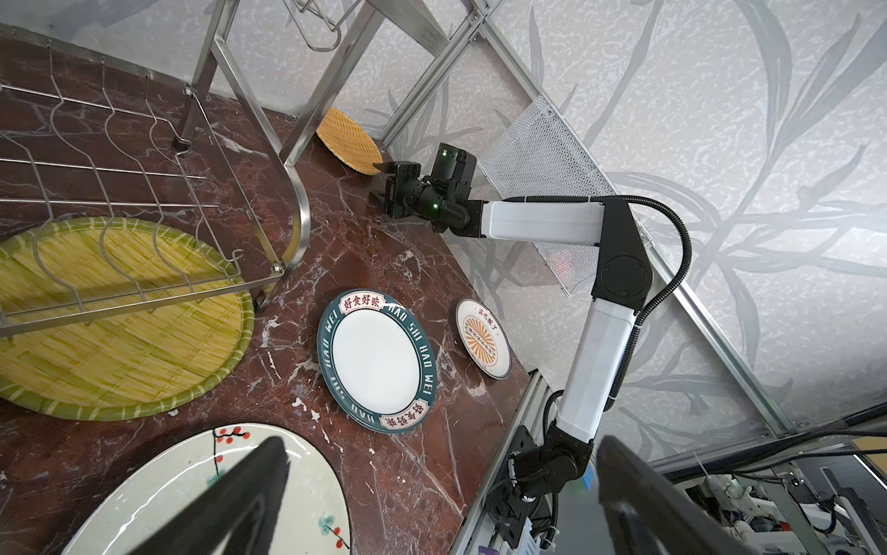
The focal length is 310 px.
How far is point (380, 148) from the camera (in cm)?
82.8
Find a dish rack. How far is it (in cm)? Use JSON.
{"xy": [417, 20], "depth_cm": 16.7}
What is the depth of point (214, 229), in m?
0.381
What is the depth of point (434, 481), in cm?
42.0
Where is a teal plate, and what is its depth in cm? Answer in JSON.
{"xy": [374, 348], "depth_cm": 45.7}
